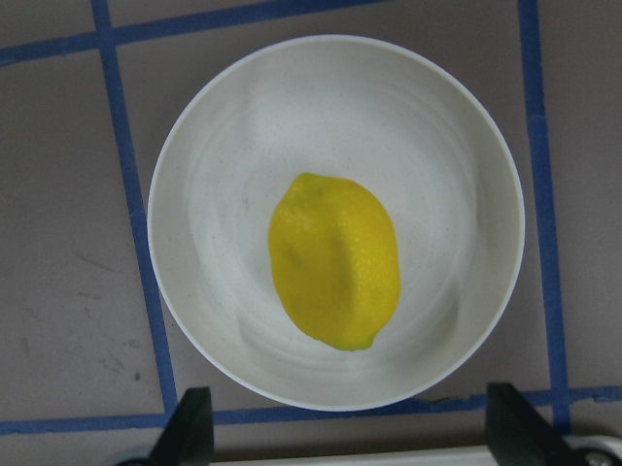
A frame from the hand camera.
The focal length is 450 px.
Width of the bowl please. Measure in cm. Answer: About 19.7 cm
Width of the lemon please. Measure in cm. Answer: About 6.0 cm
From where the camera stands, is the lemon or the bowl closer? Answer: The lemon
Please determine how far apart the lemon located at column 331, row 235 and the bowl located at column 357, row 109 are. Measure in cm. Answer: About 8.5 cm
